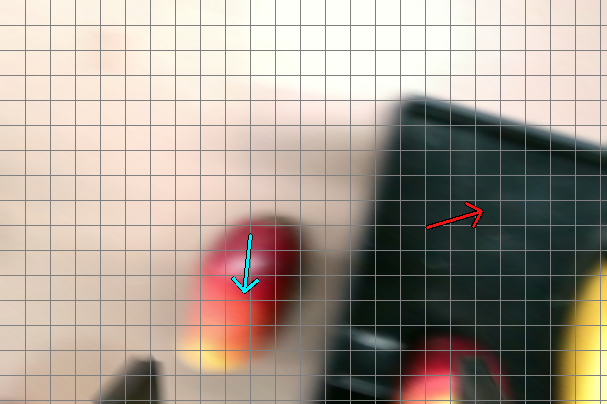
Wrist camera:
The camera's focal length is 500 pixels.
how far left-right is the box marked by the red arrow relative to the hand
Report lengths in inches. Roughly 4.3 inches to the right.
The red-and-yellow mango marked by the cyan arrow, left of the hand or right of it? Looks like left.
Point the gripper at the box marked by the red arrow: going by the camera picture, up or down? Should be up.
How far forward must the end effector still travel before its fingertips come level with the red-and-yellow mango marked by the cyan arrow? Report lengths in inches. It's 6.2 inches.
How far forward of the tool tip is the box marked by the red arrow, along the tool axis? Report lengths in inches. The box marked by the red arrow: 7.7 inches.
